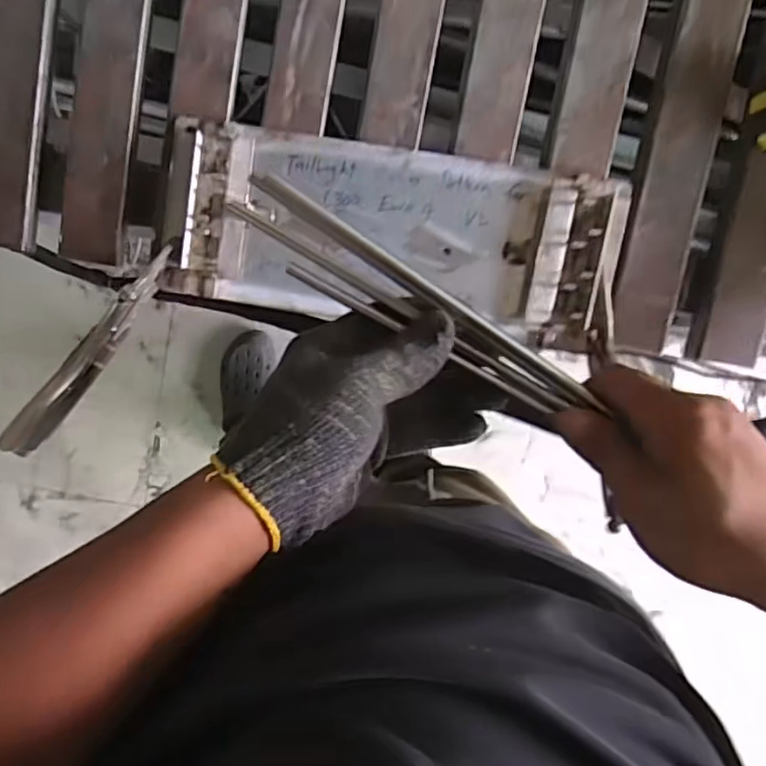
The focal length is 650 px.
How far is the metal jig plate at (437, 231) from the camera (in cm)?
51.7
